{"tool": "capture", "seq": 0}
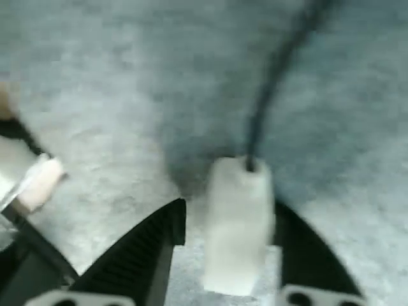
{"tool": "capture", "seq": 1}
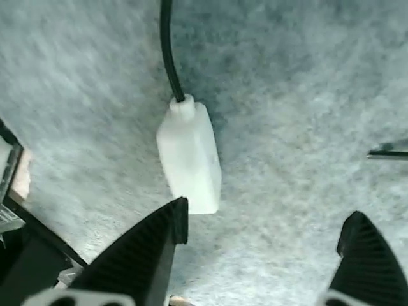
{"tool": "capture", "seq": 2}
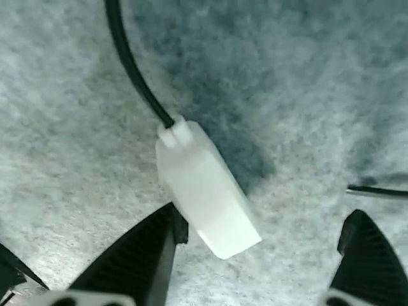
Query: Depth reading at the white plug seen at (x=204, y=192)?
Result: 10.8cm
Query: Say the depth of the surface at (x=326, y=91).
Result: 9.7cm
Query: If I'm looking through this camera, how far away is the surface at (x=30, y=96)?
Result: 11.3cm
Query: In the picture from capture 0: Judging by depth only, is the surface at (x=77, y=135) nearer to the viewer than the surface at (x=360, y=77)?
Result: nope
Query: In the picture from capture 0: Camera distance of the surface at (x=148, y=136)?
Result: 9.4cm
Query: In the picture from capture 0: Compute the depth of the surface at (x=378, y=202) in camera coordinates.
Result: 10.4cm
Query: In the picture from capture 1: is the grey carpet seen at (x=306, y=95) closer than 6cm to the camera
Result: nope
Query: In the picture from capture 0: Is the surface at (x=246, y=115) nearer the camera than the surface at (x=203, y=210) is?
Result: yep
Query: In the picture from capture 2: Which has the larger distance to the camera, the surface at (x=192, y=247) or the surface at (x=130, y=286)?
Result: the surface at (x=192, y=247)
